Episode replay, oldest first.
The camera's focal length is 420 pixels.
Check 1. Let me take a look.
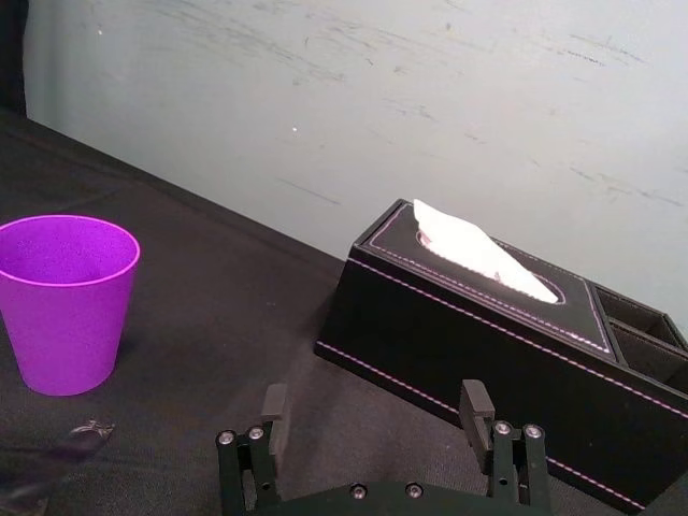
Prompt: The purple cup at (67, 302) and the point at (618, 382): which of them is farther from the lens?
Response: The point at (618, 382)

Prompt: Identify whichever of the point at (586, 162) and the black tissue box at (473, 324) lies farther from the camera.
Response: The point at (586, 162)

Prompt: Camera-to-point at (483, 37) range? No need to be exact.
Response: Approx. 55 centimetres

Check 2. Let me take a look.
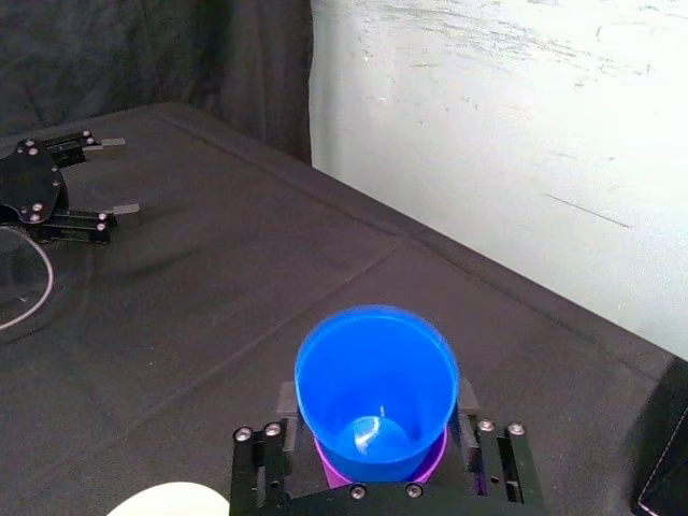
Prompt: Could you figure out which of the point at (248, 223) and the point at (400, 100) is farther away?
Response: The point at (400, 100)

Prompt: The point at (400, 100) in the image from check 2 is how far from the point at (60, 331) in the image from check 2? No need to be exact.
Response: Approx. 63 centimetres

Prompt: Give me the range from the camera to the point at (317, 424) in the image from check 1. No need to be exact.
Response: Approx. 26 centimetres

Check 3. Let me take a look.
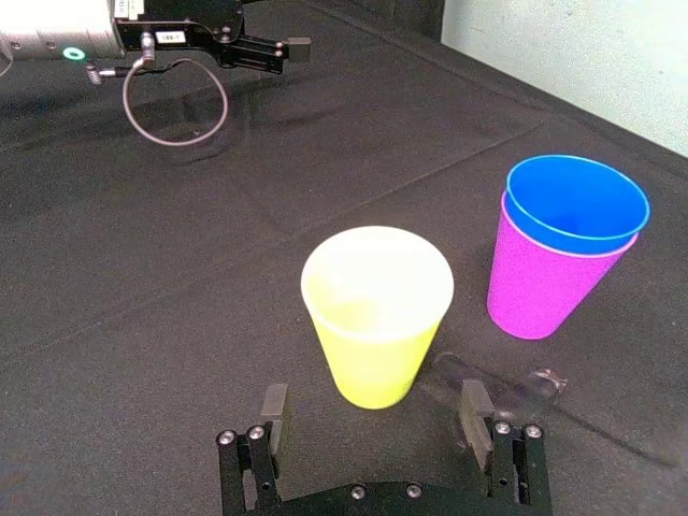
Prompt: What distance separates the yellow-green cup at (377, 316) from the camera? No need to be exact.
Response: Approx. 21 centimetres

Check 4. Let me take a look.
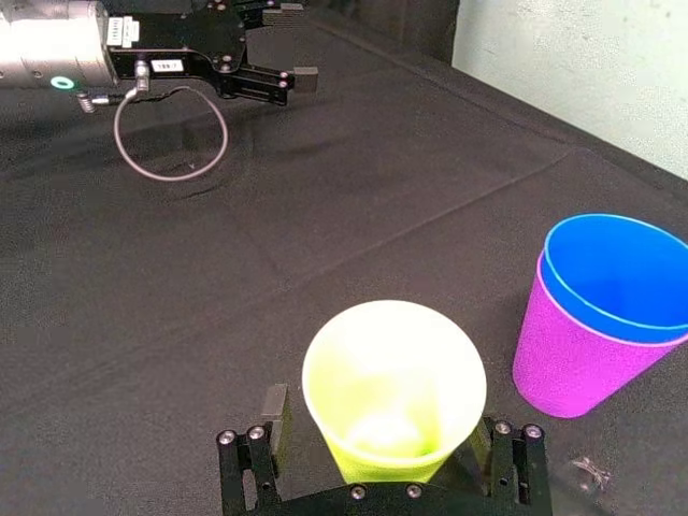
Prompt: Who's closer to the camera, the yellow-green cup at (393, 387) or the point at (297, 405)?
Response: The yellow-green cup at (393, 387)

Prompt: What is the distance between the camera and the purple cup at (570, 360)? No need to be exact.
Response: Approx. 18 centimetres

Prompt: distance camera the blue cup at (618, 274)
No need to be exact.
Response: Approx. 20 centimetres

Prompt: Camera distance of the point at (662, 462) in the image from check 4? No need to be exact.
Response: Approx. 20 centimetres

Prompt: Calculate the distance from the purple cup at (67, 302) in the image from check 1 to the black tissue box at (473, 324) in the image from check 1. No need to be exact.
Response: Approx. 22 centimetres

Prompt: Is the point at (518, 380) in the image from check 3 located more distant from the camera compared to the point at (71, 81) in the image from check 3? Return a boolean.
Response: False

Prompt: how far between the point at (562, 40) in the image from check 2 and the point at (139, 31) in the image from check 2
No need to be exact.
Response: Approx. 63 centimetres

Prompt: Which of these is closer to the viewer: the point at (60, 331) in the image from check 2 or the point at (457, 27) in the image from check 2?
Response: The point at (60, 331) in the image from check 2

